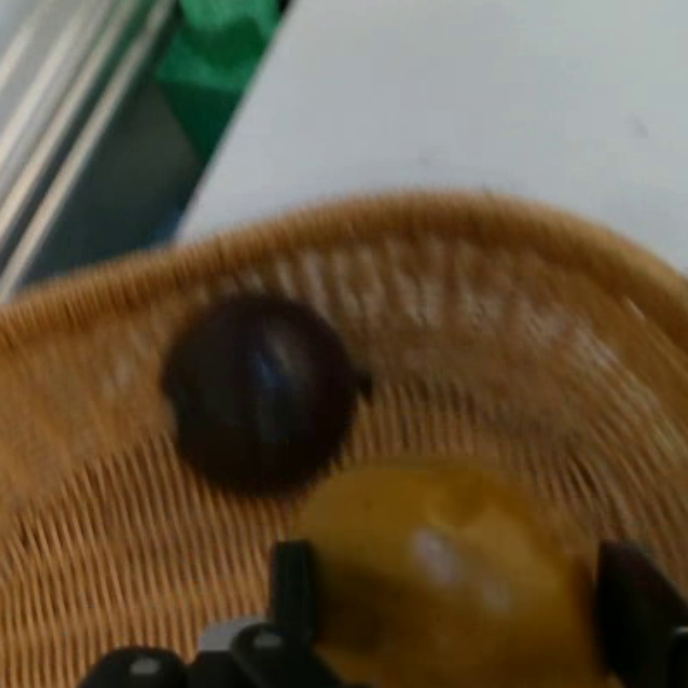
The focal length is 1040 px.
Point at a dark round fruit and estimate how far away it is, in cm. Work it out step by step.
Position in the image: (258, 391)
Edge pixels: (183, 458), (333, 330)
Size in pixels = sqrt((333 - 183)^2 + (458 - 330)^2) = 197 px
Physical size: about 7.2 cm
Depth = focal length * physical size / size in pixels = 1040 * 7.2 / 197 = 38.0 cm
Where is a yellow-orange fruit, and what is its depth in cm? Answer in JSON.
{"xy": [460, 579], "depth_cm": 16.7}
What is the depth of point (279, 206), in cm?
51.6
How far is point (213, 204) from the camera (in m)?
0.527
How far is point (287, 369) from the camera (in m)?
0.365
